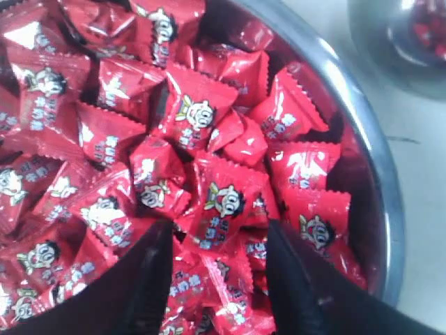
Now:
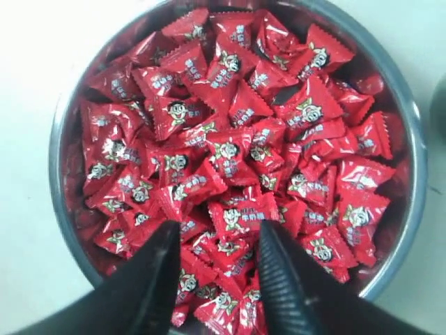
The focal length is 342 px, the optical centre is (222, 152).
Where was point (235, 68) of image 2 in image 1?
[56, 88]
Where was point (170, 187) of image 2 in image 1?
[50, 292]
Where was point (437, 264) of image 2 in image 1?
out of view
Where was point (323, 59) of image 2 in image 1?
[167, 26]
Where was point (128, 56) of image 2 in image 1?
out of view
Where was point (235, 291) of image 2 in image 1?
out of view
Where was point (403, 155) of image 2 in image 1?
[341, 121]
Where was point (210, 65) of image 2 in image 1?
[20, 100]
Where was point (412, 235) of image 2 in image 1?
[401, 232]
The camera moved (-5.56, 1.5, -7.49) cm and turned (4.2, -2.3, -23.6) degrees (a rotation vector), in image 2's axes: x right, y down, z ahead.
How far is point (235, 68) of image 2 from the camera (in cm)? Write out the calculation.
In image 1: (56, 88)
Lens distortion: small
With the camera's turn undone = (56, 88) rotated by (-4.2, 2.3, 23.6) degrees = (108, 58)
Disparity in x = 108 - 235 = -127 px
Pixels from centre = 108 - 222 = -114 px
Depth = (focal length * move right - pixels from centre * move ahead) / disparity = (342 * (-5.56) - (-114) * (-7.49)) / (-127) = (-1901.52 - 853.86) / (-127) = -2755.38 / (-127) = 21.7 cm
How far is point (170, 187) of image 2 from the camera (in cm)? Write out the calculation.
In image 1: (50, 292)
Lens distortion: small
With the camera's turn undone = (50, 292) rotated by (-4.2, 2.3, 23.6) degrees = (16, 239)
Disparity in x = 16 - 170 = -154 px
Pixels from centre = 16 - 222 = -206 px
Depth = (focal length * move right - pixels from centre * move ahead) / disparity = (342 * (-5.56) - (-206) * (-7.49)) / (-154) = (-1901.52 - 1542.94) / (-154) = -3444.46 / (-154) = 22.4 cm
